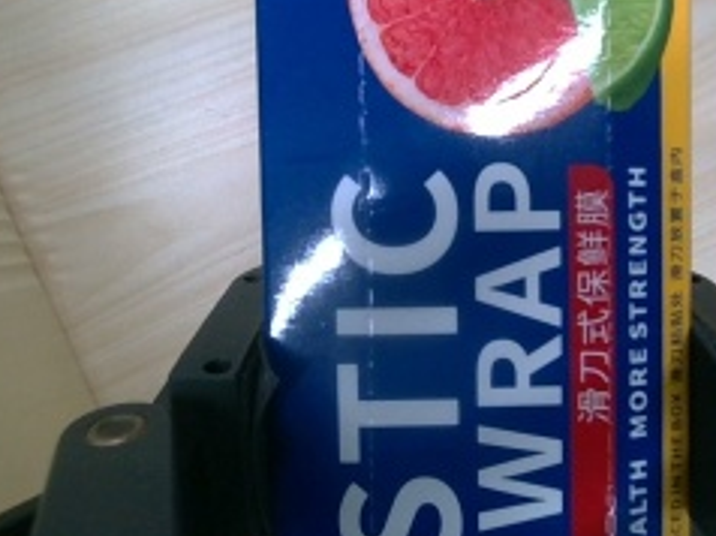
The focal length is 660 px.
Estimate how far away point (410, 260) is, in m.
0.081
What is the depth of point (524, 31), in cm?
8.1
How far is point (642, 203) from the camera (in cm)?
8.2
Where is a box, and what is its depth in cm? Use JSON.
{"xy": [470, 281], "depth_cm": 8.1}
